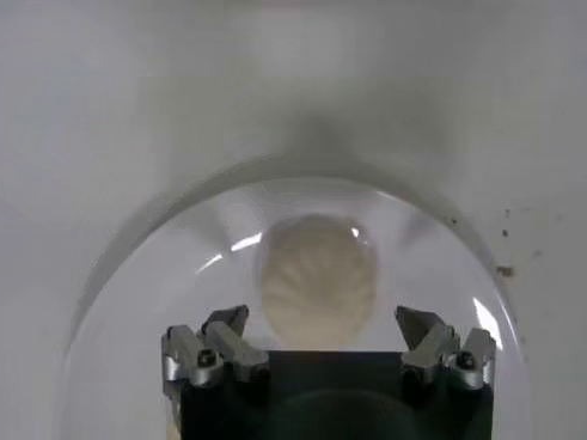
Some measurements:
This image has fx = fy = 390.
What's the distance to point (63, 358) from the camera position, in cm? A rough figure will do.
26

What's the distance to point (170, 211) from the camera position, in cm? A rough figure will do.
27

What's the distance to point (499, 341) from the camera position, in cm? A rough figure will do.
28

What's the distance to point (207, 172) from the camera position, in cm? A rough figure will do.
27

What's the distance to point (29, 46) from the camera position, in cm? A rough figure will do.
27

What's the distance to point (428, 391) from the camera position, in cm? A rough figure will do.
14

